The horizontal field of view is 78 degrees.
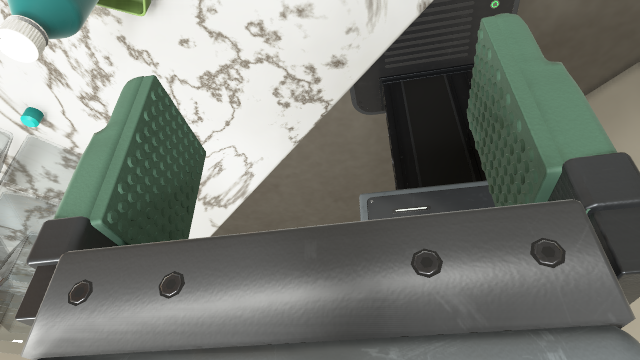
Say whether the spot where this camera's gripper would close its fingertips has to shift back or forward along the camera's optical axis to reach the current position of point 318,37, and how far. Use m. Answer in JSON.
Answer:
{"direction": "forward", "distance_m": 0.369}

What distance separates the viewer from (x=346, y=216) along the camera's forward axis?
2298 millimetres

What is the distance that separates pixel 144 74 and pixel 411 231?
564 millimetres

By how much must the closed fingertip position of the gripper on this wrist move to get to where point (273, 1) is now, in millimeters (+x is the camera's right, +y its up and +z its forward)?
(-54, 179, 332)

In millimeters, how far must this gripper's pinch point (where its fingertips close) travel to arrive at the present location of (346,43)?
405

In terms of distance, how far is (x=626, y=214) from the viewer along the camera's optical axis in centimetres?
6.8

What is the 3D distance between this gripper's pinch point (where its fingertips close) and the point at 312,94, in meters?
0.454

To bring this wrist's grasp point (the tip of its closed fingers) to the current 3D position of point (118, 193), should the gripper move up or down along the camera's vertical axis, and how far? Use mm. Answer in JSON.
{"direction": "down", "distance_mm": 30}

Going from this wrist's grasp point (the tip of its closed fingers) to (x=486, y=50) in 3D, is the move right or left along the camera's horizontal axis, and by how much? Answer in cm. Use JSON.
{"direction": "right", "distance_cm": 4.3}

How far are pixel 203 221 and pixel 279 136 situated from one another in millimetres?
328

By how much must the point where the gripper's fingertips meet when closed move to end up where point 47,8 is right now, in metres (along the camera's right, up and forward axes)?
(-0.216, 0.109, 0.187)

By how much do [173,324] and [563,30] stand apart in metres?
1.610

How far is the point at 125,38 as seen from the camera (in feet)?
1.640

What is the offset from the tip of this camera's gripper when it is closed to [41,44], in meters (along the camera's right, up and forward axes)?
(-0.216, 0.078, 0.180)

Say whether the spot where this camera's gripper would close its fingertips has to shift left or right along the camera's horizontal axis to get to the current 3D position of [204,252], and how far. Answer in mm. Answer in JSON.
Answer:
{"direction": "left", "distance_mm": 21}

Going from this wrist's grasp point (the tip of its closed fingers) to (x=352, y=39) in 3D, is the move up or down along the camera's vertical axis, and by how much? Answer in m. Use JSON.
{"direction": "up", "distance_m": 0.149}

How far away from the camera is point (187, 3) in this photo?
18.20 inches

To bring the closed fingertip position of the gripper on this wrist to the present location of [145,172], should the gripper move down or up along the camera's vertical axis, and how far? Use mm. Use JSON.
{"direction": "down", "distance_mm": 25}

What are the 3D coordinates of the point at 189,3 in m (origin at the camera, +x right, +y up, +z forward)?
(-0.152, 0.205, 0.462)

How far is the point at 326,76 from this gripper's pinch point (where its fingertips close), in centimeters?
43.3
